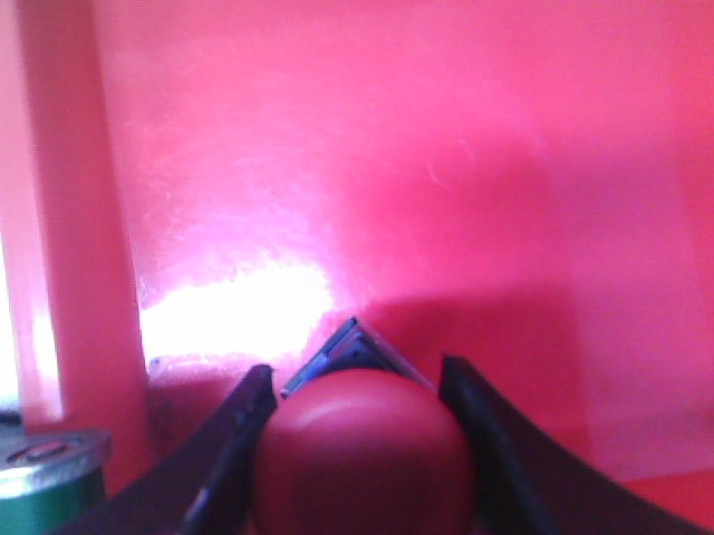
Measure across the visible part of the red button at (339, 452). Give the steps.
Real span ≈ 3.4 cm
Opposite edges: (257, 452), (468, 452)
Span in pixels = 468 − 257 = 211 px
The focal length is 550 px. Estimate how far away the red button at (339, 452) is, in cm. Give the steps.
Depth = focal length × real span / span in pixels = 550 × 3.4 / 211 = 8.9 cm
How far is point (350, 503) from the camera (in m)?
0.085
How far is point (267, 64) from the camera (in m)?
0.189
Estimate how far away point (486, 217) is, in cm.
18.5
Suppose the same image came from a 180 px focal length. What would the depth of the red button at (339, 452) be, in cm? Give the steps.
Depth = focal length × real span / span in pixels = 180 × 3.4 / 211 = 2.9 cm
